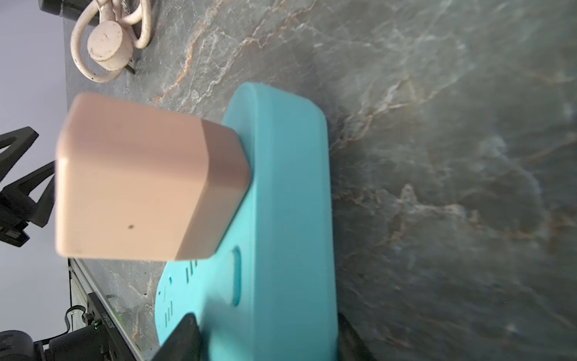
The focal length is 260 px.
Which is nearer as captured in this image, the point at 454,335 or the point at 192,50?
the point at 454,335

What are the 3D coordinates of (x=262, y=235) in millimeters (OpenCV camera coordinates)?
(-8, 14, 72)

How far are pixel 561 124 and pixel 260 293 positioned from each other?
0.275 ft

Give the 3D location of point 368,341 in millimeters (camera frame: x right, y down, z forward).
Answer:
(30, 58, 105)

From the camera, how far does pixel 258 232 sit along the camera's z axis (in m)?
0.072

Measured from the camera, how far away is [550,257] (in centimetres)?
7.4

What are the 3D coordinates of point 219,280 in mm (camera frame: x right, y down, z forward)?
(-23, 31, 84)

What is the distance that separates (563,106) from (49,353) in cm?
48.5

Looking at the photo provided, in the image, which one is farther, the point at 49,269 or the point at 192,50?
the point at 49,269

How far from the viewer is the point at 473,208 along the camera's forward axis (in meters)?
0.083

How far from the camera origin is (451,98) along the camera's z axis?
0.278 ft

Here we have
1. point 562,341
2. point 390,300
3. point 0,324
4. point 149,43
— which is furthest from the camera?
point 0,324

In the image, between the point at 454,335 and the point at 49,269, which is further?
the point at 49,269

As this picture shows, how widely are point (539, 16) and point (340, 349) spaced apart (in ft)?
0.323

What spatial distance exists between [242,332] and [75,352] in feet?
1.295

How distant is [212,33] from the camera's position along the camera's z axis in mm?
157

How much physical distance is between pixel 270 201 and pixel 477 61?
6.9cm

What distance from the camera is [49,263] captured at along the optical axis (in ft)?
1.703

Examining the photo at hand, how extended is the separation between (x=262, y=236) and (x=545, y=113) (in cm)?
7.7

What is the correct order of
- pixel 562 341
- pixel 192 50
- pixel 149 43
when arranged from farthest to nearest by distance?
pixel 149 43 > pixel 192 50 > pixel 562 341

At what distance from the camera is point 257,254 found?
7.0cm

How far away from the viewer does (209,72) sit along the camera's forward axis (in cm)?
16.2

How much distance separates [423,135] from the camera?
0.294 feet
